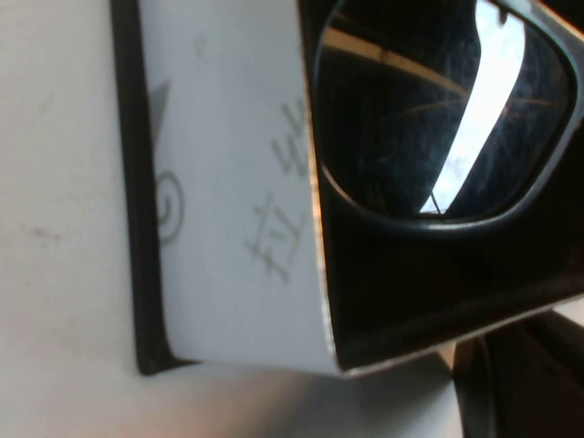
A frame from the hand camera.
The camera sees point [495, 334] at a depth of 0.095 m.
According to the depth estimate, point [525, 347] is 0.092 m from the camera.
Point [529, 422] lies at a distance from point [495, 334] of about 0.027 m.
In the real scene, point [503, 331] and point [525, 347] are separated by 0.005 m, point to point.
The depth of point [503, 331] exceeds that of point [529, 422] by 0.027 m.
